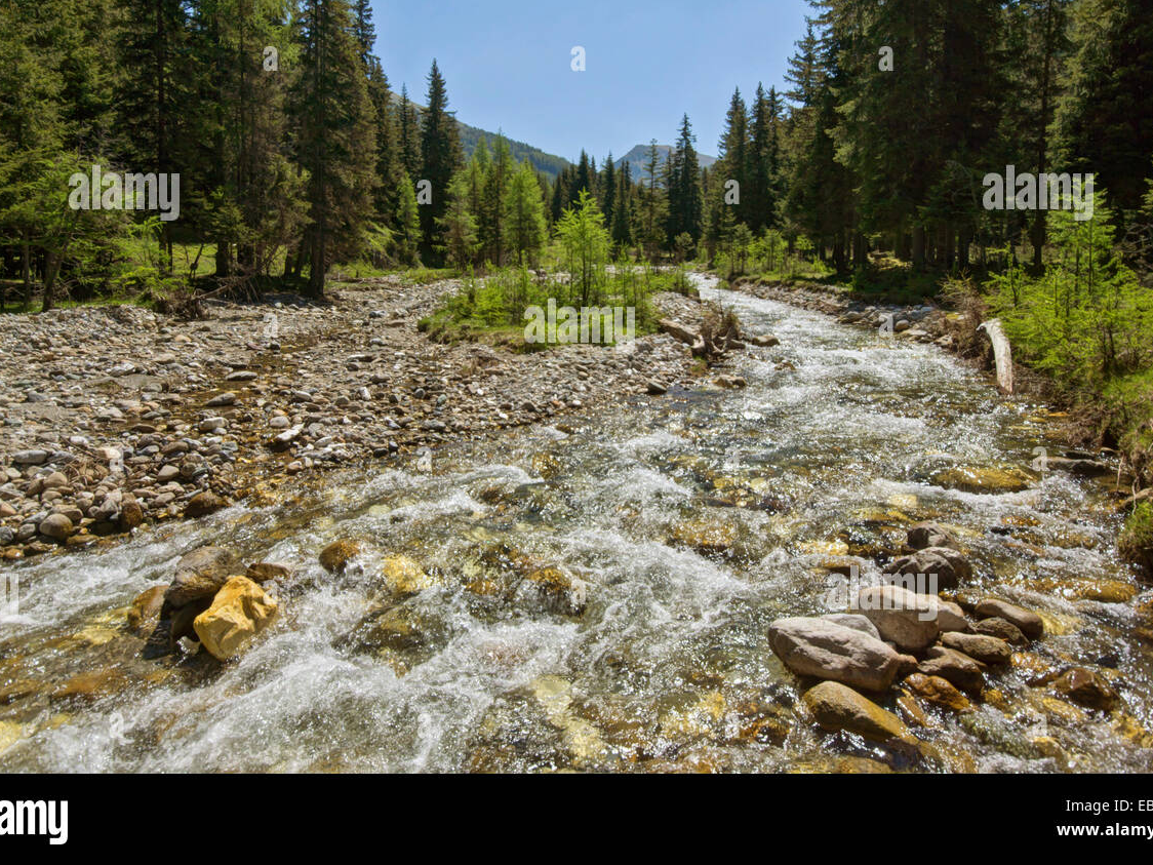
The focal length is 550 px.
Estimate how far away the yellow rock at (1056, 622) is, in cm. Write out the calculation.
Edges: (1037, 614), (1080, 620)
True size ≈ 34.6 cm
Size in pixels = √((1080 - 1037)² + (620 - 614)²) = 43 px
Depth = focal length × true size / size in pixels = 550 × 34.6 / 43 = 442.6 cm
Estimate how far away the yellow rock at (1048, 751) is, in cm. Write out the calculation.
Edges: (1031, 740), (1069, 760)
True size ≈ 26.4 cm
Size in pixels = √((1069 - 1031)² + (760 - 740)²) = 43 px
Depth = focal length × true size / size in pixels = 550 × 26.4 / 43 = 337.7 cm
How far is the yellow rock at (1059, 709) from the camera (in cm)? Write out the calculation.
Edges: (1031, 699), (1086, 722)
True size ≈ 39.2 cm
Size in pixels = √((1086 - 1031)² + (722 - 699)²) = 60 px
Depth = focal length × true size / size in pixels = 550 × 39.2 / 60 = 359.3 cm
